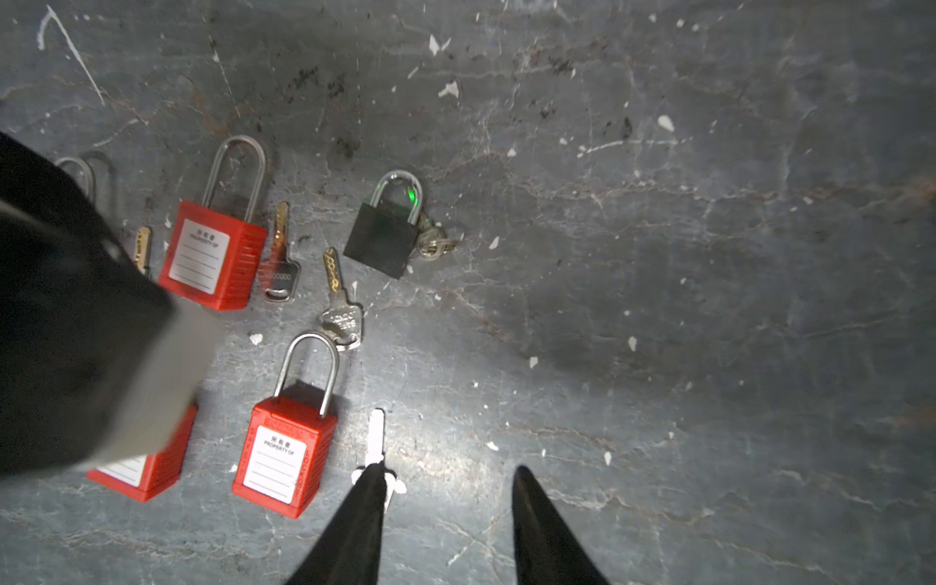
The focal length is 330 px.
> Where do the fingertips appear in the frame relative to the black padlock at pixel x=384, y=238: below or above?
Below.
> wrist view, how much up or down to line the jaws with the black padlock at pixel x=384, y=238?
Up 0.034 metres.
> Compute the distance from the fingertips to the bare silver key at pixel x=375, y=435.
Approximately 0.098 metres.
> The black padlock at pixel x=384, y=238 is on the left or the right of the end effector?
Left.
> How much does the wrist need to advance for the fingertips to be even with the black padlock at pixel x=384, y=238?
Approximately 0.102 metres.
